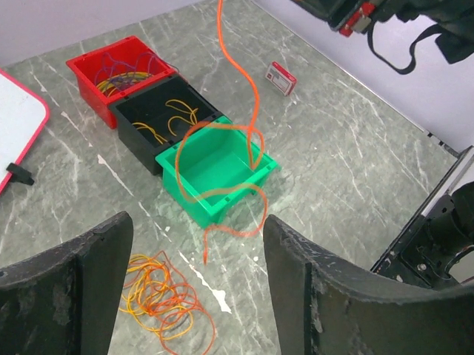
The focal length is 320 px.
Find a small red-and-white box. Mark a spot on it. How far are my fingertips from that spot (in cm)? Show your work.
Where the fingertips would meet: pixel (197, 217), depth ≈ 14.9 cm
Small red-and-white box: pixel (279, 77), depth ≈ 68.1 cm
Ahead = object depth − fingertip depth = 68.1 − 14.9 = 53.2 cm
Right of the fingertips ≈ 15.4 cm
Down from the fingertips ≈ -23.6 cm
Straight-line distance = √(ahead² + right² + down²) = √(53.2² + 15.4² + (-23.6)²) = 60.2 cm
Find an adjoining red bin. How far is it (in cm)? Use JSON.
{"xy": [127, 55], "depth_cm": 60.3}
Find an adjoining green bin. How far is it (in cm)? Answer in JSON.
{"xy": [214, 154], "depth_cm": 57.4}
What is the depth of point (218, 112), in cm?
52.2
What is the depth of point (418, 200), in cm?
60.3
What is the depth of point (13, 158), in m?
0.458
